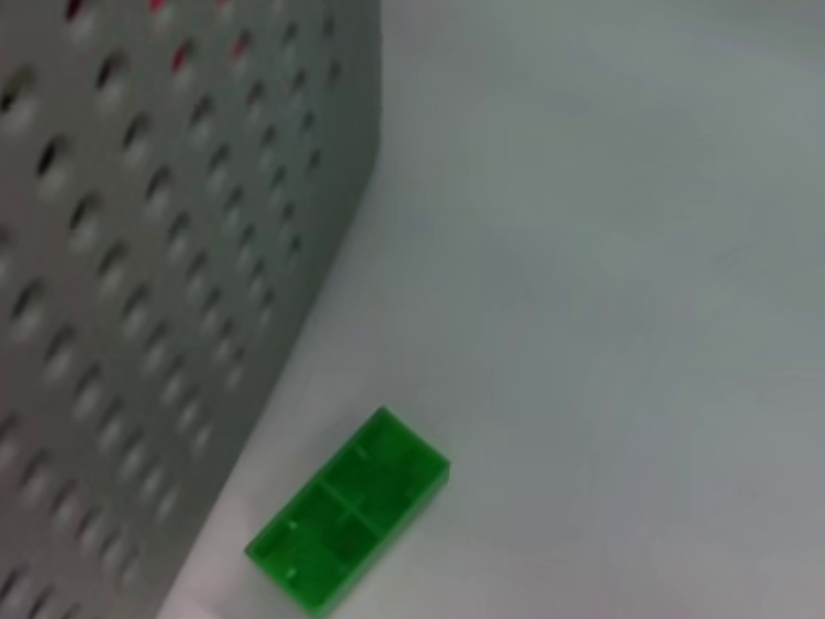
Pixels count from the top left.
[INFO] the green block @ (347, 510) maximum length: 3 centimetres
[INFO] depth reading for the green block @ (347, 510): 19 centimetres
